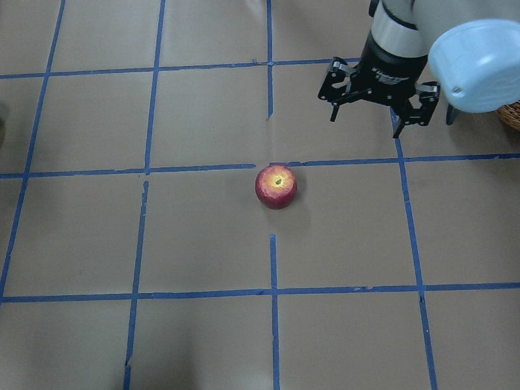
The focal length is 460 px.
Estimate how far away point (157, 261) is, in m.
0.817
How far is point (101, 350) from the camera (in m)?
0.763
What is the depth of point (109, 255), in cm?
82.9
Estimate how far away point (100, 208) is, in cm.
86.6
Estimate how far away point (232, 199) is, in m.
0.863
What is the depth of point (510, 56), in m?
0.333
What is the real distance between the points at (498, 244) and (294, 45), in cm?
56.3
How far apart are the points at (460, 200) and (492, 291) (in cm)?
16.3
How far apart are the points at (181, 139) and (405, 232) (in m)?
0.460
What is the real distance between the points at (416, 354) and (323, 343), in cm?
14.6
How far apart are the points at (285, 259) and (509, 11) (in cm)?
55.0
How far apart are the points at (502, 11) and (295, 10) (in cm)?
74.0
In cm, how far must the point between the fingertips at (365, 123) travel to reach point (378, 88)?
12.4
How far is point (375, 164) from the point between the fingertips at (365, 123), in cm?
21.9
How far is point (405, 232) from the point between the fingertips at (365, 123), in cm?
25.5
